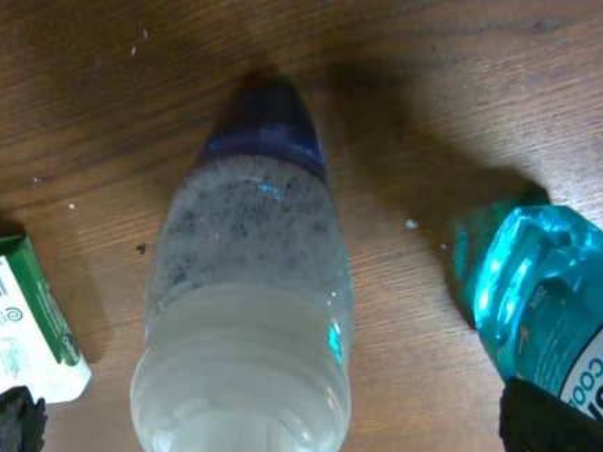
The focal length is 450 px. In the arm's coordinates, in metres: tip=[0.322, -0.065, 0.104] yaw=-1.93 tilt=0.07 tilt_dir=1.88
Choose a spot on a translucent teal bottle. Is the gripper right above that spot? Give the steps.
Translucent teal bottle: pixel (582, 332)
Spot straight below the gripper: (268, 208)
Gap right in the picture ≈ 0.099 m
Gap up in the picture ≈ -0.010 m
Picture right, in the arm's axes = (cos(yaw), sin(yaw)) = (cos(-1.93), sin(-1.93)) = (-0.352, -0.936)
Picture up, in the arm's axes = (-sin(yaw), cos(yaw)) = (0.936, -0.352)
Move = gap right × picture right + gap up × picture up = 0.099 × (-0.352, -0.936) + (-0.010) × (0.936, -0.352) = (-0.044, -0.089) m
Goal = tip + move = (0.322, -0.065) + (-0.044, -0.089) = (0.278, -0.154) m
Distance to move = √((-0.044)² + (-0.089)²) = 0.099 m
Lined up (within 0.02 m)? 0.099 ≥ 0.02, so no
